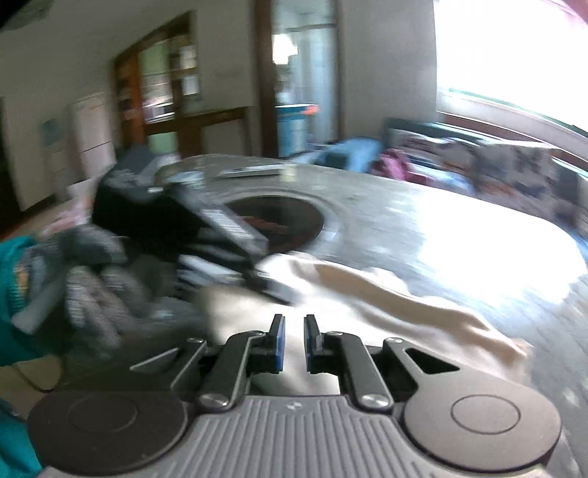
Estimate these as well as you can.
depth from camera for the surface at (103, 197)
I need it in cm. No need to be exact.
17 cm

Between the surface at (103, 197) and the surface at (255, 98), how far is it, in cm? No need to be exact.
254 cm

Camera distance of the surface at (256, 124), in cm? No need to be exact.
241 cm

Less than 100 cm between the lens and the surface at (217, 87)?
No

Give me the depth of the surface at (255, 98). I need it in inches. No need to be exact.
89 in

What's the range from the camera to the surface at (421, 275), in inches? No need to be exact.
13 in

